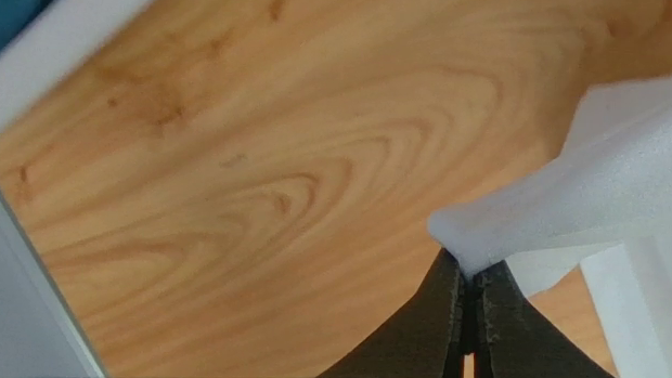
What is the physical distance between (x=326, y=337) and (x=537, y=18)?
0.528 ft

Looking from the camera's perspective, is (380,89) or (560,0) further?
(380,89)

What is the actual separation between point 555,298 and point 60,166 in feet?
0.75

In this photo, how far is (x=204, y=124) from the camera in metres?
0.30

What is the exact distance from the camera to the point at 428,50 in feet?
0.82

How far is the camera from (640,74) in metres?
0.22

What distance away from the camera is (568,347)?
3.37 inches

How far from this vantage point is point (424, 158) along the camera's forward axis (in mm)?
262

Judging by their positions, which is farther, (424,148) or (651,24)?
(424,148)

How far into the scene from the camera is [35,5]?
0.24 meters

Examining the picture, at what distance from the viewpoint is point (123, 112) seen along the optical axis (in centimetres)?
32.0

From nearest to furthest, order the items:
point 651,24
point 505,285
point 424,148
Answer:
point 505,285, point 651,24, point 424,148

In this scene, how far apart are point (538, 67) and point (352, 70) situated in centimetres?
7.0

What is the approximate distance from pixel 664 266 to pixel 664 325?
23mm

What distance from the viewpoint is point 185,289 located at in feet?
1.10

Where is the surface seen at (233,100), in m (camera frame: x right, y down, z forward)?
(-0.039, -0.036, 0.293)

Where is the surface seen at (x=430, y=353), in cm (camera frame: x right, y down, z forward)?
(1.2, 2.0, 8.6)

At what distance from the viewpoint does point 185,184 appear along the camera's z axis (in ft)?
1.04

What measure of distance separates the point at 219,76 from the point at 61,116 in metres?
0.09

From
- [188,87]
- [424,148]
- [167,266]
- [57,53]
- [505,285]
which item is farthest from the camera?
[167,266]

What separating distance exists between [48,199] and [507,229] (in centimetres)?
27.5

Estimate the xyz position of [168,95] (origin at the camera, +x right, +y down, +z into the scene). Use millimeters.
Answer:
(-67, -39, 306)

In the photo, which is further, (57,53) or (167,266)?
(167,266)
